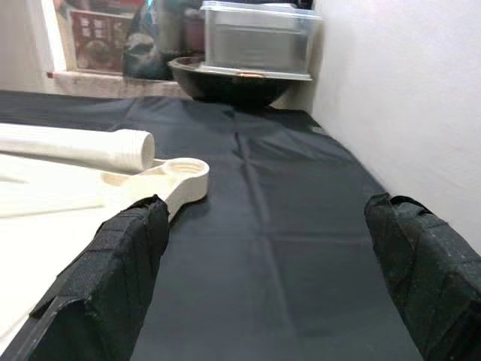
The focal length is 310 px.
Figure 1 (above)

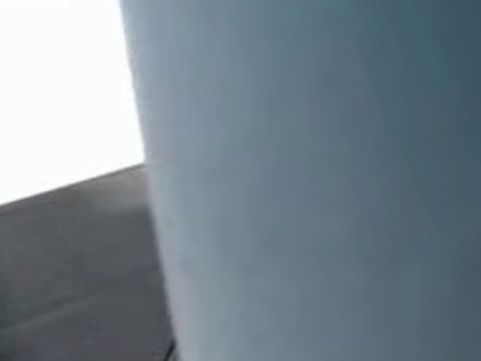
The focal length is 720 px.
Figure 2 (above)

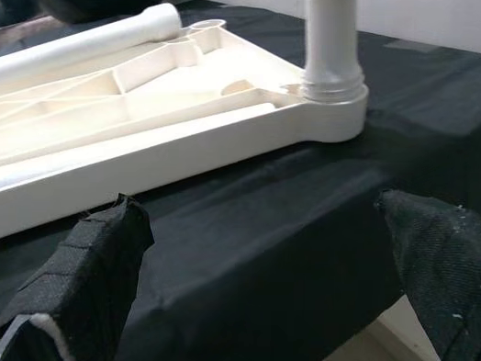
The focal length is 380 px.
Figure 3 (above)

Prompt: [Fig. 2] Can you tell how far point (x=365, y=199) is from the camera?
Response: 4.3 centimetres

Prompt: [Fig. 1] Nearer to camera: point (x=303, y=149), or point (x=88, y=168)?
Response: point (x=88, y=168)

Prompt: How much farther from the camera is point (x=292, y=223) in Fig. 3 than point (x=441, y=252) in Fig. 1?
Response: 16.1 centimetres

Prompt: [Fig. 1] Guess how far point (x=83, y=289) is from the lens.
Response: 6.0 centimetres

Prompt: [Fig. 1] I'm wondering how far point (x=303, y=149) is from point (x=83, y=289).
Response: 48.4 centimetres

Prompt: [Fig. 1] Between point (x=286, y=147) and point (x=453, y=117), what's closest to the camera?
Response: point (x=453, y=117)

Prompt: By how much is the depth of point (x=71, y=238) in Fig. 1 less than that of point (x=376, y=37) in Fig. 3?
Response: 24.5 centimetres

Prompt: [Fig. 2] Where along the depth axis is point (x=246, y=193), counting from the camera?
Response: 4.7 centimetres

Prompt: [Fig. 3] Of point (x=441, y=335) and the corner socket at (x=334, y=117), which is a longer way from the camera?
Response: the corner socket at (x=334, y=117)

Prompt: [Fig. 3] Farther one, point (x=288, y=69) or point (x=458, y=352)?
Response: point (x=288, y=69)

